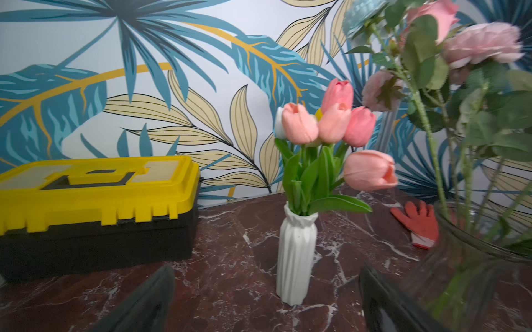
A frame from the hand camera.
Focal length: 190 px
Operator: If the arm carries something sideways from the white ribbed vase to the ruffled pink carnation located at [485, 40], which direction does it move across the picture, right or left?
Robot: right
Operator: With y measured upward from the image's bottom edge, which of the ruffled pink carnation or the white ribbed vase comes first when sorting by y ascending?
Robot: the white ribbed vase
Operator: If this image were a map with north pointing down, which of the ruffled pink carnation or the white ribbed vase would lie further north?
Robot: the white ribbed vase
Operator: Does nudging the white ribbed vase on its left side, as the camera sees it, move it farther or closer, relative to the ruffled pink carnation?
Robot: closer
